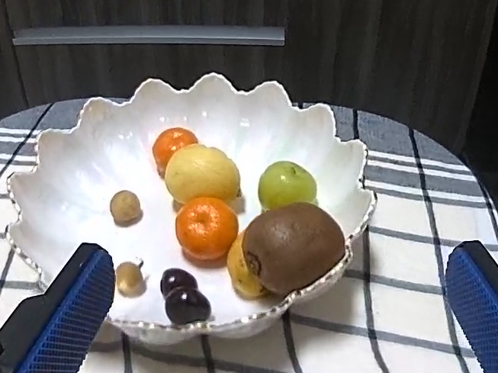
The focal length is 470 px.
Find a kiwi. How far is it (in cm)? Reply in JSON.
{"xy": [294, 245], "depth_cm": 27.0}
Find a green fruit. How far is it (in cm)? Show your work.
Position in the image: (287, 186)
Opposite edges: (258, 188), (315, 179)
Span in pixels = √((315 - 258)² + (188 - 179)²) = 58 px
Physical span ≈ 4.6 cm
Distance = focal length · physical span / span in pixels = 470 · 4.6 / 58 = 37.3 cm
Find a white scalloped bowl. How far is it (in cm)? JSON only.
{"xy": [88, 157], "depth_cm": 41.0}
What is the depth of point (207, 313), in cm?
28.9
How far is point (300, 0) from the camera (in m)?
0.86
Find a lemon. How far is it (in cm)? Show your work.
Position in the image: (201, 174)
Opposite edges: (163, 175), (238, 172)
Span in pixels = √((238 - 163)² + (175 - 172)²) = 75 px
Physical span ≈ 6.2 cm
Distance = focal length · physical span / span in pixels = 470 · 6.2 / 75 = 38.9 cm
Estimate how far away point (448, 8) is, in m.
0.86
